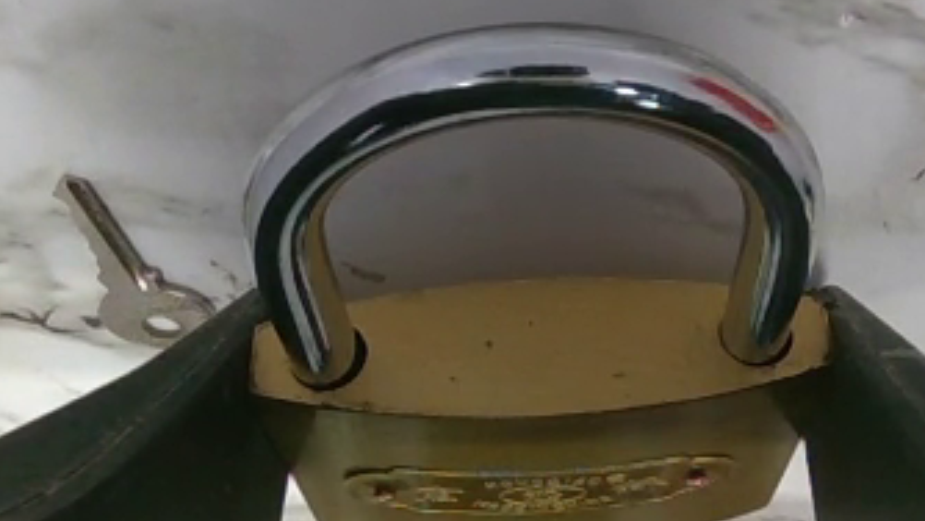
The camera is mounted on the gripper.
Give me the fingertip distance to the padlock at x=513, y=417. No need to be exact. about 3 centimeters
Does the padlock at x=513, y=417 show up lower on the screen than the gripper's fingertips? yes
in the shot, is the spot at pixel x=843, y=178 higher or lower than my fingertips higher
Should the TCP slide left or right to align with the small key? left
